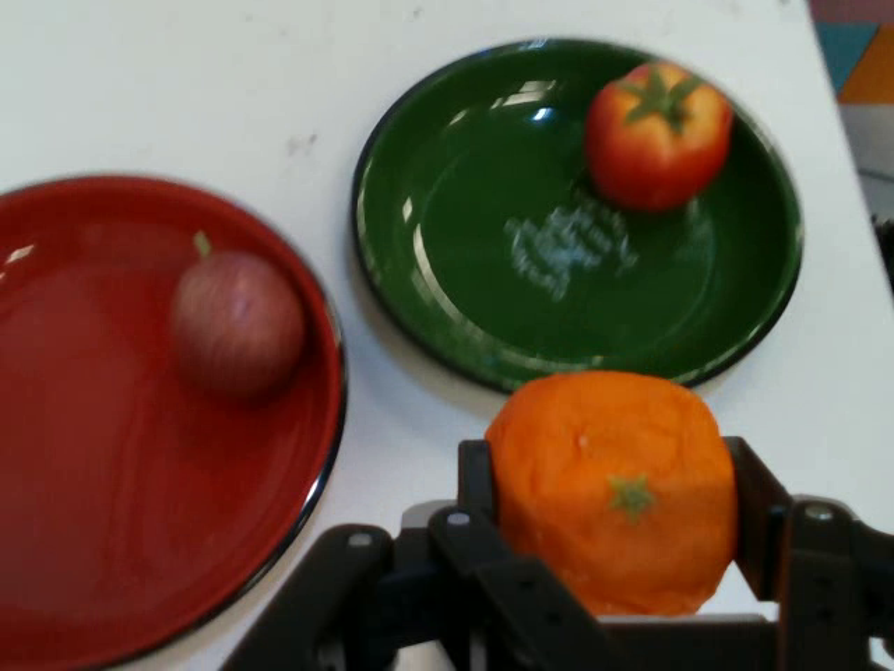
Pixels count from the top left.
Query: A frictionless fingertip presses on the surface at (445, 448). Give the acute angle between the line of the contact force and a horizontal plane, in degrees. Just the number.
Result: 90
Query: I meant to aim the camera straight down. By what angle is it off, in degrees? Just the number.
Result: 26
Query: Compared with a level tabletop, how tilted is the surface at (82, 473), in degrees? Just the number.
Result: 1
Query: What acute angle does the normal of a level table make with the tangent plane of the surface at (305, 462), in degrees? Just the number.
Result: 31
